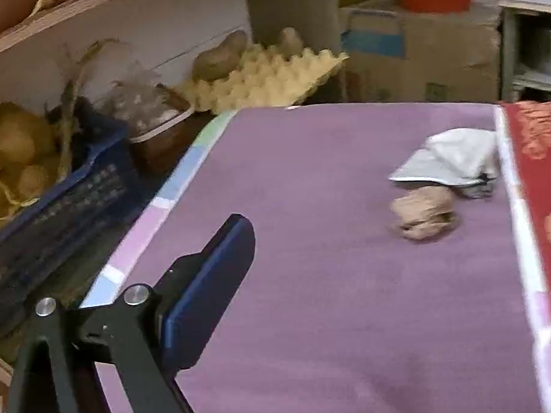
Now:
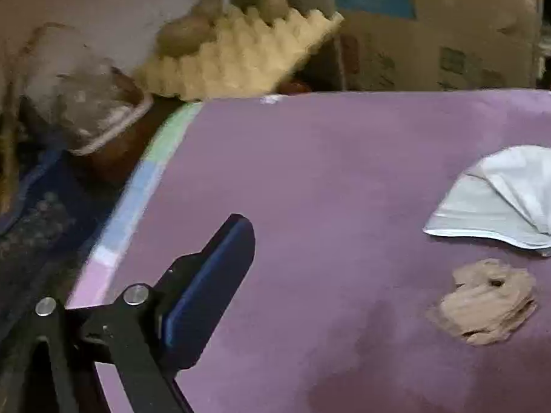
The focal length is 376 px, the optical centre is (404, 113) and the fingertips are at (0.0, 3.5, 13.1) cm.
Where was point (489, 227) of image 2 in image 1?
[429, 175]
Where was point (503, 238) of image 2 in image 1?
[437, 180]
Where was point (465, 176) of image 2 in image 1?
[418, 150]
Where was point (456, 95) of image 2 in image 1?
[421, 105]
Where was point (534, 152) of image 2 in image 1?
[465, 131]
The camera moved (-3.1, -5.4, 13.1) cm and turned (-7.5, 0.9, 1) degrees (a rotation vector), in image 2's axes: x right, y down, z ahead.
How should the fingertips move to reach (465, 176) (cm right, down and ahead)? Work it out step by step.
Same point in image 1: (418, 150)
Lens distortion: small
Corrected for the turn = (418, 150) rotated by (7.5, -0.9, -1) degrees = (412, 100)
Disparity in y = 100 - 176 = -76 px
Pixels from centre = 100 - 113 = -13 px
Depth = (focal length * move down - pixels from centre * move ahead) / disparity = (376 * (-5.4) - (-13) * 13.1) / (-76) = (-2030.4 - (-170.3)) / (-76) = -1860.1 / (-76) = 24.5 cm
Right of the camera: about 4.1 cm
Down from the camera: about 4.2 cm
From the fingertips = (right, down, depth) - fingertips = (4.1, 4.2, 24.5) - (0.0, 3.5, 13.1) = (4.1, 0.7, 11.4) cm
If I closed now, would that point be between the fingertips? no
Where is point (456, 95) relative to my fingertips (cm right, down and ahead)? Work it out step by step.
Same point in image 1: (421, 105)
Lens distortion: small
Corrected for the turn = (421, 105) rotated by (7.5, -0.9, -1) degrees = (415, 55)
Disparity in x = 415 - 456 = -41 px
Pixels from centre = 415 - 404 = 11 px
Depth = (focal length * move right - pixels from centre * move ahead) / disparity = (376 * (-3.1) - 11 * 13.1) / (-41) = (-1165.6 - 144.1) / (-41) = -1309.7 / (-41) = 31.9 cm
Right of the camera = (x - centre x) * depth / focal length = (456 - 404) * 31.9 / 376 = 4.4 cm
Down from the camera = (y - centre y) * depth / focal length = (95 - 113) * 31.9 / 376 = -1.5 cm
From the fingertips = (right, down, depth) - fingertips = (4.4, -1.5, 31.9) - (0.0, 3.5, 13.1) = (4.4, -5.0, 18.8) cm
If I closed now, would that point be between the fingertips? no
